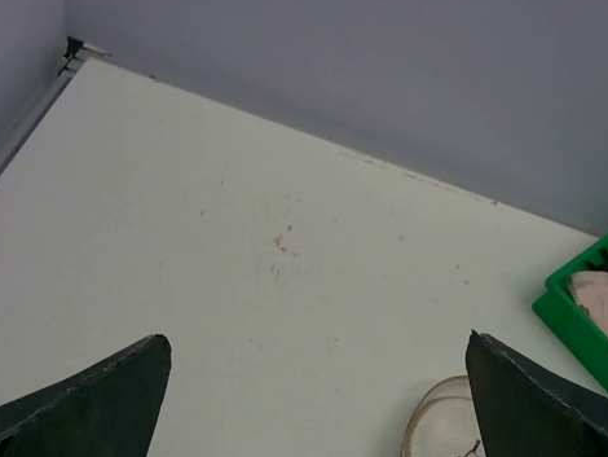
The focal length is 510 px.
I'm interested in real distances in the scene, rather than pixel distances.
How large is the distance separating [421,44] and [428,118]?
120 millimetres

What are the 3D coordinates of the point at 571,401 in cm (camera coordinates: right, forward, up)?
(4.9, 8.7, -3.2)

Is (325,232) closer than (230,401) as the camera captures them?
No

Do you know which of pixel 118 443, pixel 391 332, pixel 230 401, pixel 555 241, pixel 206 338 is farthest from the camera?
pixel 555 241

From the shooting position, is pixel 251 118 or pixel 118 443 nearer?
pixel 118 443

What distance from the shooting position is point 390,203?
0.733m

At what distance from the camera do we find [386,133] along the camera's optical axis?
807 mm

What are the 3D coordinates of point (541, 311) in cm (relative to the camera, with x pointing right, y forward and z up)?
(33.1, 66.9, -11.5)

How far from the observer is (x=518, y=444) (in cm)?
10.2

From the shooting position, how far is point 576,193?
0.851 meters

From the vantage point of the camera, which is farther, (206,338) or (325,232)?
(325,232)

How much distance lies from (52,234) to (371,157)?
46.4cm

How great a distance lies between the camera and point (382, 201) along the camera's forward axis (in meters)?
0.730

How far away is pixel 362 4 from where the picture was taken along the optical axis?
67.4 cm

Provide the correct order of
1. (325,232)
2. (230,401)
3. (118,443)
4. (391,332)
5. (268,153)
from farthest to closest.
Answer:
(268,153), (325,232), (391,332), (230,401), (118,443)

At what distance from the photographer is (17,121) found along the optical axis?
61.9 cm

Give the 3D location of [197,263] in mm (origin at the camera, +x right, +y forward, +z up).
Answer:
(-114, 555, -38)

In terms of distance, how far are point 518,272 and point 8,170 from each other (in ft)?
2.174

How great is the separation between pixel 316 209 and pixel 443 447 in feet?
1.118

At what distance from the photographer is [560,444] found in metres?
0.082

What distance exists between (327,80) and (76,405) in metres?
0.708

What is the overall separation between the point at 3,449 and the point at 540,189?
90.9 centimetres

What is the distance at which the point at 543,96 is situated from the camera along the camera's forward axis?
0.732 m
